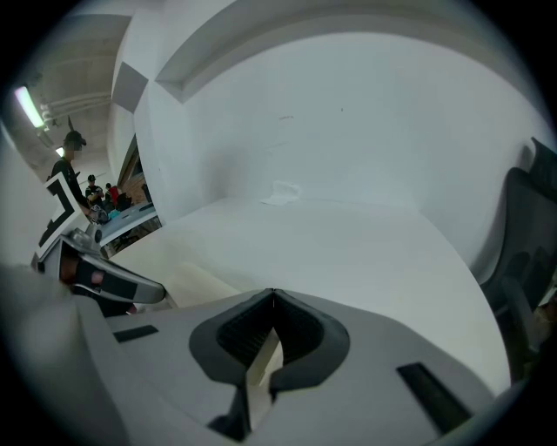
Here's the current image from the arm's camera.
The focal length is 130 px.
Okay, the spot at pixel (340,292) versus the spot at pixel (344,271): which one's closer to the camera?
the spot at pixel (340,292)
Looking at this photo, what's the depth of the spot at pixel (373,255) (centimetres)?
19.0 centimeters
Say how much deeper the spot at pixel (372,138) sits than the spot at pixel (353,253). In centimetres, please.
8.4 centimeters
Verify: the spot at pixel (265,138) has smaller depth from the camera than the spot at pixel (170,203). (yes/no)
yes
